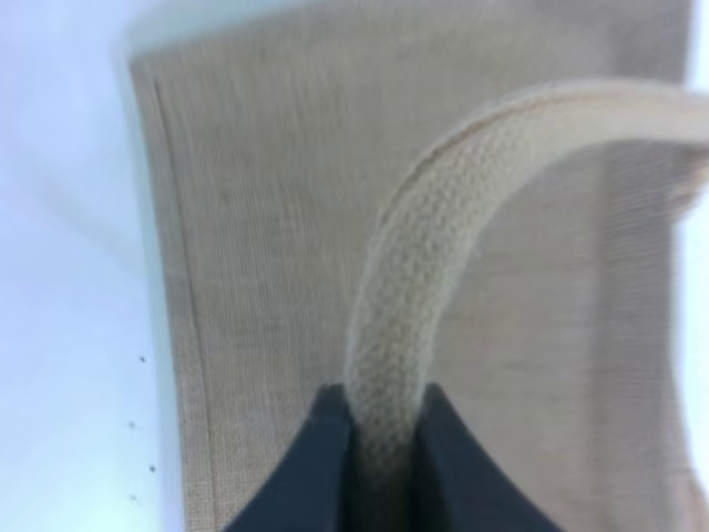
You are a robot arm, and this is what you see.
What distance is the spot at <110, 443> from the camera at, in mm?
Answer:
396
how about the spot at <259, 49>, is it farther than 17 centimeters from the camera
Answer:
yep
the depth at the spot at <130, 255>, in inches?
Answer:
15.5
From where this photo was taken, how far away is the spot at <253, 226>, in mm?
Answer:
379
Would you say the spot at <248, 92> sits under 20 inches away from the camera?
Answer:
yep
